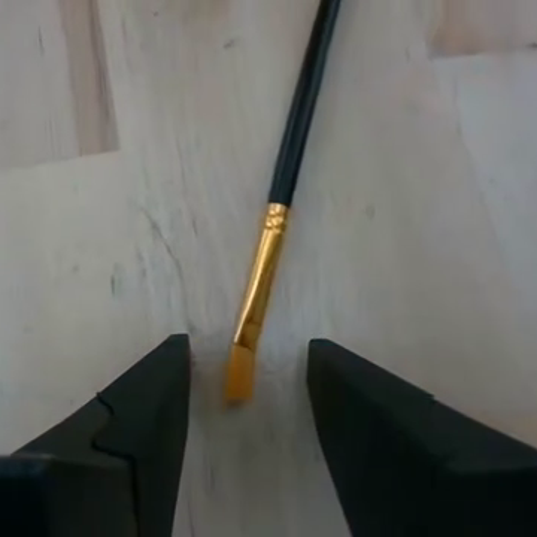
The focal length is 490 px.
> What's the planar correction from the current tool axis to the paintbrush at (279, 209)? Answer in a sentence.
Shift 0.7 cm right and 3.1 cm up.
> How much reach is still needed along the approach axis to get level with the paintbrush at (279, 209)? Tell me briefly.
1.4 cm from the fingertips.
